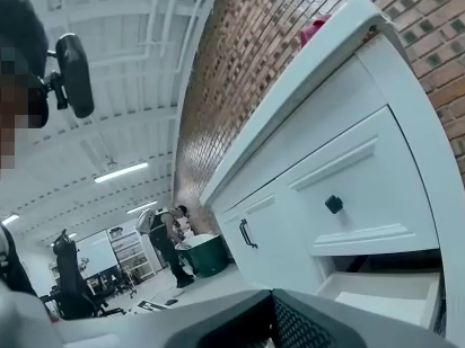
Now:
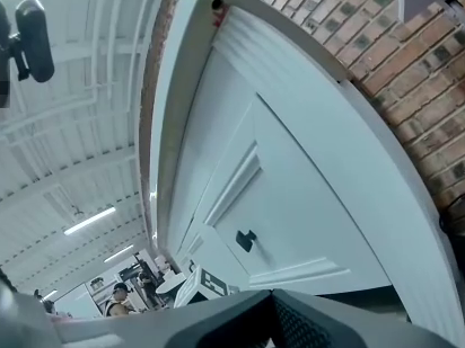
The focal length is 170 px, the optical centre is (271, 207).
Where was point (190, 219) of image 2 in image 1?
[266, 181]
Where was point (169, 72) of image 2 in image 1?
[317, 61]
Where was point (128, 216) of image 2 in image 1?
[157, 174]
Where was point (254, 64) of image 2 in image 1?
[392, 85]
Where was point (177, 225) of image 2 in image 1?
[242, 186]
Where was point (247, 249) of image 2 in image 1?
[334, 211]
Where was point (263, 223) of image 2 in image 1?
[356, 194]
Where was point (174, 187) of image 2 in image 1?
[258, 151]
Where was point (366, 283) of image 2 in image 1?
[423, 244]
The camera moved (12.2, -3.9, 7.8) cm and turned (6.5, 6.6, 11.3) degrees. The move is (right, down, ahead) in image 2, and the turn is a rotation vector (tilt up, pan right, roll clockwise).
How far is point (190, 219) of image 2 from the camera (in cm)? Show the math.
Match in image 1: (266, 181)
Lens distortion: too large to triangulate
Estimated depth ~ 39.0 cm
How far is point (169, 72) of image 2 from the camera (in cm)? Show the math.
Match in image 1: (317, 61)
Lens distortion: too large to triangulate
Estimated depth ~ 15.3 cm
